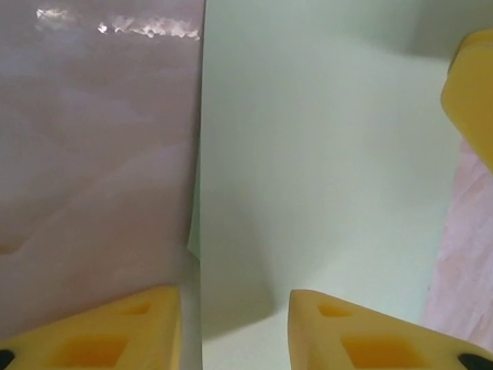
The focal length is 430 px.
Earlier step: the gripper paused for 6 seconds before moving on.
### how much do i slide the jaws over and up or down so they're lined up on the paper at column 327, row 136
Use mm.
right by 22; up by 29

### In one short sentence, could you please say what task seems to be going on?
The gripper seems to be getting ready to handle a pale green sheet.

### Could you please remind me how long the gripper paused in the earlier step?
6 seconds

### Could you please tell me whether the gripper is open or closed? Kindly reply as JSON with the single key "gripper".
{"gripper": "open"}

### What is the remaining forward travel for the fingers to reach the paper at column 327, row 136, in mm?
26

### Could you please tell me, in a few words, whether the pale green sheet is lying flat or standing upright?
Lying flat

